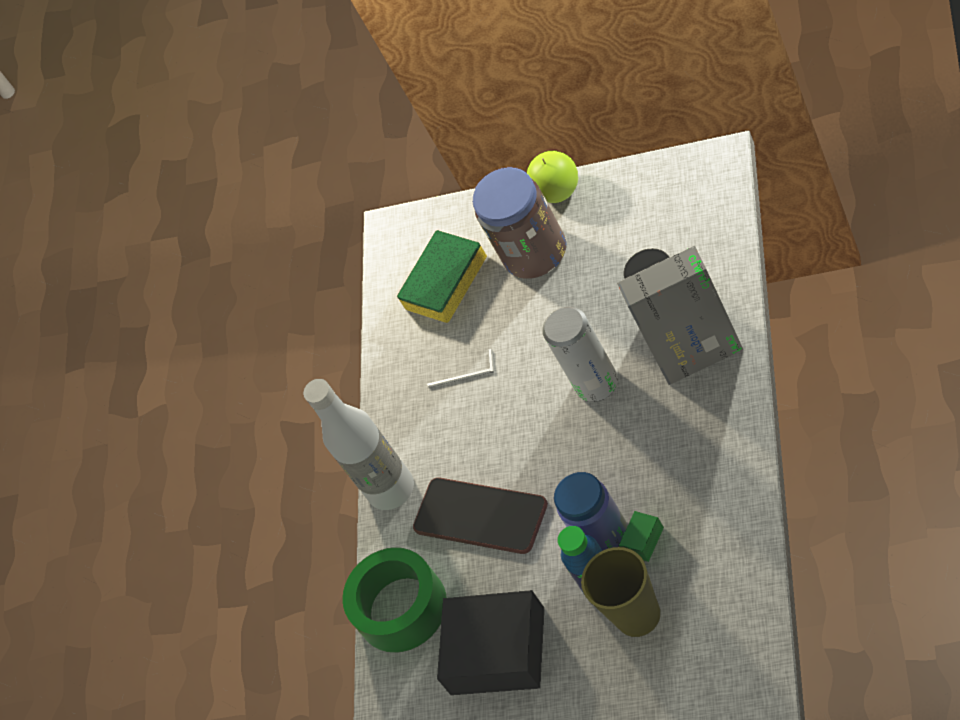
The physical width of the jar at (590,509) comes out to 6 cm.
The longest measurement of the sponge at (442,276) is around 11 cm.
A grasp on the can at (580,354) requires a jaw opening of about 5 cm.
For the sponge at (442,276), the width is 7 cm.
